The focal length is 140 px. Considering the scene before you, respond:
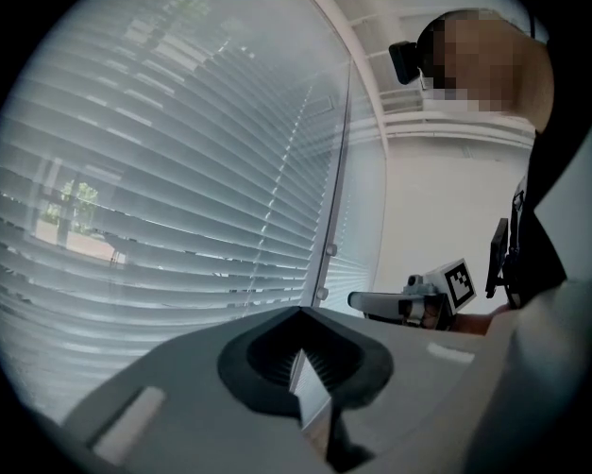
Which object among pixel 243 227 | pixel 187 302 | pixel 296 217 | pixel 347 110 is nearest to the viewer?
pixel 187 302

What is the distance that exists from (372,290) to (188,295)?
1325 mm

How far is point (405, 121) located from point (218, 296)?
7.053ft

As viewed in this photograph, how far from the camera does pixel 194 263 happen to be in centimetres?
15.1

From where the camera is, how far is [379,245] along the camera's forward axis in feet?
3.616

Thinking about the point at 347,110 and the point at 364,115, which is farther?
the point at 364,115

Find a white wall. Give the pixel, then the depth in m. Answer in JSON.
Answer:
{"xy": [430, 211], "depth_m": 1.081}

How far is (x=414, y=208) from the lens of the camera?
1.157 m

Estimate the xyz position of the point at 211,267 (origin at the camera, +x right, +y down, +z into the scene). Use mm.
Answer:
(-110, 40, 167)

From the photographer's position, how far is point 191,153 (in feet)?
0.425

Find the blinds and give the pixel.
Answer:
(166, 183)

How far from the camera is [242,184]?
0.619 ft

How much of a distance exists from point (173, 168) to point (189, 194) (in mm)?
35

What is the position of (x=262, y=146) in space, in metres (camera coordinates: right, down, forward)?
(-0.055, -0.144, 0.202)

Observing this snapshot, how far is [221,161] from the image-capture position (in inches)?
6.31

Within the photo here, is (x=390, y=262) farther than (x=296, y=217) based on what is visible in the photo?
Yes

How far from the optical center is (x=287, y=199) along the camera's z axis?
261mm

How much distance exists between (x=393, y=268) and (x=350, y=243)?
3.008 ft

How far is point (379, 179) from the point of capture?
0.949 meters
